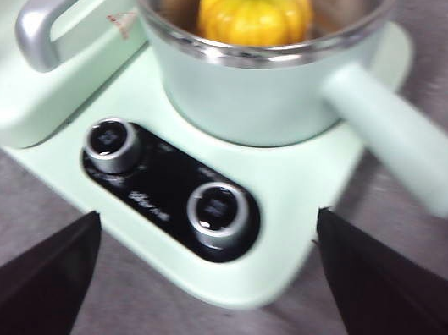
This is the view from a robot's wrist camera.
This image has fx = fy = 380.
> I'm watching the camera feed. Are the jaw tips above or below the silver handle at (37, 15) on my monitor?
The jaw tips appear below the silver handle at (37, 15) in the photo.
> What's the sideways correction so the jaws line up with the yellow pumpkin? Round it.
Looks like 3 cm to the right.
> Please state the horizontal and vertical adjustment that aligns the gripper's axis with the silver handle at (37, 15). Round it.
Go 11 cm to the left and 5 cm up.
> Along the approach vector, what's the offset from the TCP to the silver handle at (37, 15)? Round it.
15 cm.
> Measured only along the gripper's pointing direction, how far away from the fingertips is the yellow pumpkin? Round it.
Roughly 17 cm ahead of the tips.
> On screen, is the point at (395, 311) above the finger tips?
No.
